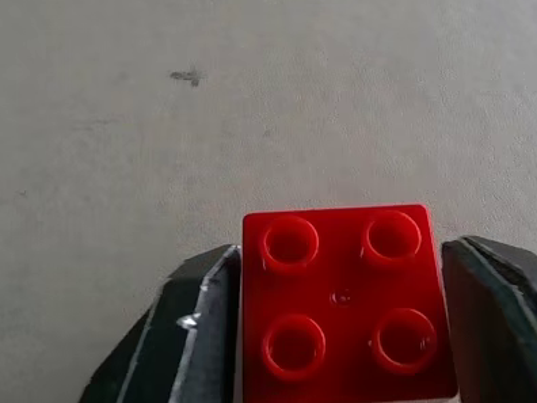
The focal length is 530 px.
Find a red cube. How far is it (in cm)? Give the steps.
Pixel: (347, 345)
Edges: (243, 322), (443, 309)
Apparent size = sqrt((443 - 243)**2 + (322 - 309)**2) = 200 px
True size ~ 3.3 cm
Distance = focal length * true size / apparent size = 530 * 3.3 / 200 = 8.7 cm
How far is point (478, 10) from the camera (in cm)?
16.3
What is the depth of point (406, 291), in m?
0.090
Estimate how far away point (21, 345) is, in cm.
11.7
